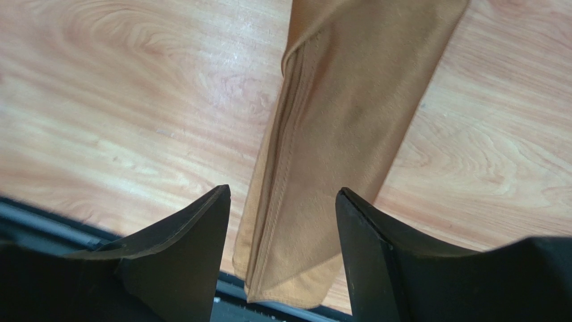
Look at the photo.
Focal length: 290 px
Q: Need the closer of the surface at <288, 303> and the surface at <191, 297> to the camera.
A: The surface at <191, 297>.
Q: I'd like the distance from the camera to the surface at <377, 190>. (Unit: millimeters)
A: About 205 millimeters.
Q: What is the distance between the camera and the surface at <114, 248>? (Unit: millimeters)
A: About 72 millimeters.
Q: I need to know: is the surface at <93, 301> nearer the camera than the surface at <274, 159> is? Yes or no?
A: Yes.
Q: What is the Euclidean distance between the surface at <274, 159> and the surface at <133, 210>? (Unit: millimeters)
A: About 137 millimeters.
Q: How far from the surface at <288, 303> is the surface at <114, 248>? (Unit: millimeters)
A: About 232 millimeters.
